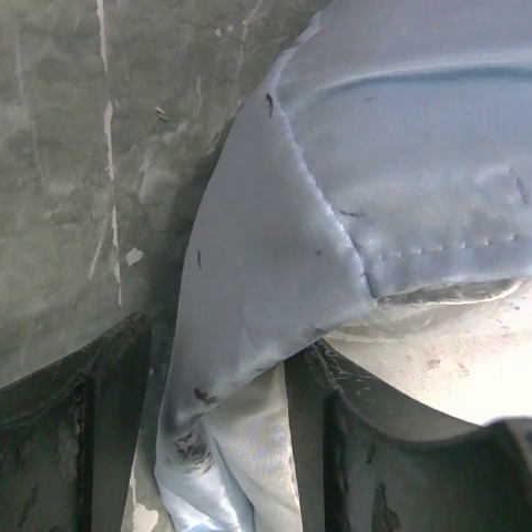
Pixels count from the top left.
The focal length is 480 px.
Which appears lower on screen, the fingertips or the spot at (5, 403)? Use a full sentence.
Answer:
The spot at (5, 403) is lower in the image.
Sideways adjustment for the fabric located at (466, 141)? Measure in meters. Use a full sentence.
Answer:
Relative to the jaws, the side-to-side position of the fabric located at (466, 141) is 0.053 meters right.
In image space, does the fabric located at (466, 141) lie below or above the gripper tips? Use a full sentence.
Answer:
The fabric located at (466, 141) appears above the gripper tips in the photo.
